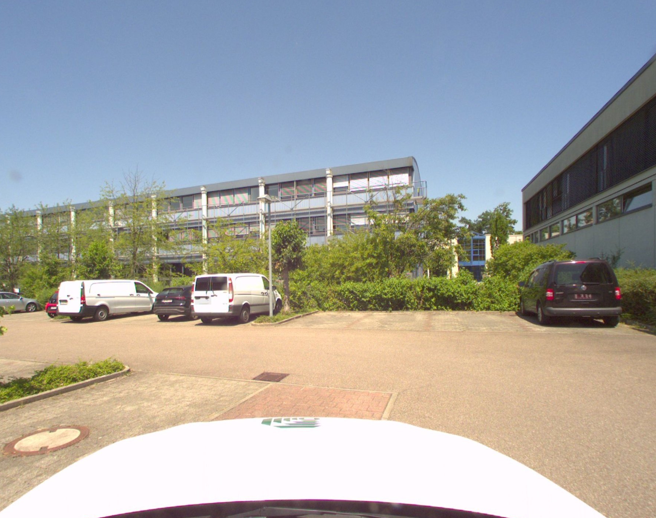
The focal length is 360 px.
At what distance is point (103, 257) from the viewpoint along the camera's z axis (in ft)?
58.2

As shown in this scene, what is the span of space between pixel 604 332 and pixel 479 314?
476 centimetres

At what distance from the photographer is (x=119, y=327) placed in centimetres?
1267

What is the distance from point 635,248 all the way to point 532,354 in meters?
13.4

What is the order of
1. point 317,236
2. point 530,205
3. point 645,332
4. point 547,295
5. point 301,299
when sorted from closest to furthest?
1. point 645,332
2. point 547,295
3. point 301,299
4. point 317,236
5. point 530,205

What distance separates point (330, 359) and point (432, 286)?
9424 millimetres

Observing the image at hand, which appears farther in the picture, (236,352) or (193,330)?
(193,330)

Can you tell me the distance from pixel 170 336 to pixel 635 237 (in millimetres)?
19004

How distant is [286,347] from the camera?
8329 millimetres

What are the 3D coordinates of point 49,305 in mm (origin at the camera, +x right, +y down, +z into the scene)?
(-14314, 2311, 16626)

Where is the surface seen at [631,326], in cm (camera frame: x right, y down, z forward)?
(771, 177, 1018)

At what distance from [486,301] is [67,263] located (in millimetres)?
34570

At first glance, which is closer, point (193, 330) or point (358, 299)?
point (193, 330)

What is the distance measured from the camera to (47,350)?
8595mm

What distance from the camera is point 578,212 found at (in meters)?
23.4

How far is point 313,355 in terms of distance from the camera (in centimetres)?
736

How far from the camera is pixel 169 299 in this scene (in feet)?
46.4

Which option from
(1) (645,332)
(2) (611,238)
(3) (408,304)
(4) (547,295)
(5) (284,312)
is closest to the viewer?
(1) (645,332)

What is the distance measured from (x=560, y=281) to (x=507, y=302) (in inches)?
169

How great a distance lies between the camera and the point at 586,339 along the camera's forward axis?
28.1 ft

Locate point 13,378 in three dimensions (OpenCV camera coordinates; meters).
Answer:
(-5.77, 2.15, 5.77)

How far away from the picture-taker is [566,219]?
2619 centimetres
